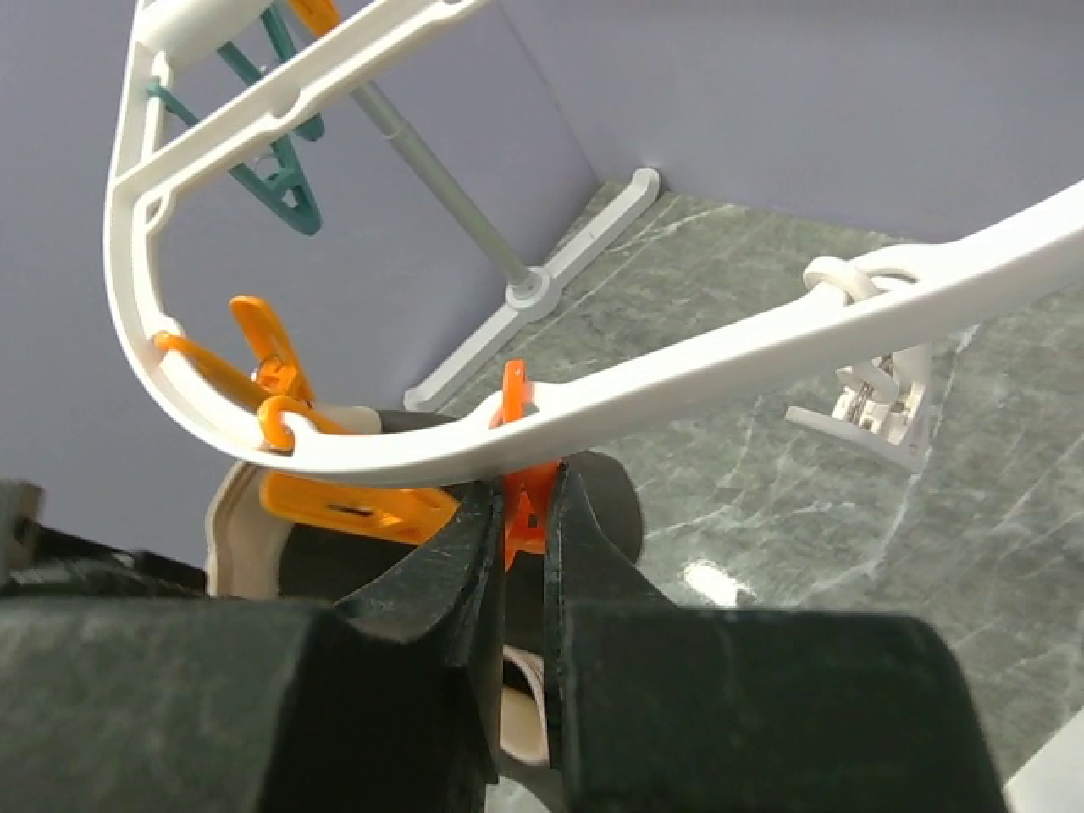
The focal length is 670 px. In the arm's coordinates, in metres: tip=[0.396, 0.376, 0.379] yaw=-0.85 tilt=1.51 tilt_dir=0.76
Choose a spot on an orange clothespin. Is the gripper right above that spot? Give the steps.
Orange clothespin: pixel (525, 483)
Where the gripper would land: (530, 485)
Error right in the image ≈ 0.005 m
Error up in the image ≈ -0.006 m
Image right, in the arm's axes = (cos(yaw), sin(yaw)) = (cos(-0.85), sin(-0.85)) = (0.660, -0.751)
Image up, in the arm's axes = (-sin(yaw), cos(yaw)) = (0.751, 0.660)
Move = error right × image right + error up × image up = 0.005 × (0.660, -0.751) + (-0.006) × (0.751, 0.660) = (-0.001, -0.008) m
Target = tip + move = (0.396, 0.376) + (-0.001, -0.008) = (0.395, 0.368) m
Length of the move = √((-0.001)² + (-0.008)²) = 0.008 m
Lined up (within 0.02 m)? 0.008 < 0.02, so yes
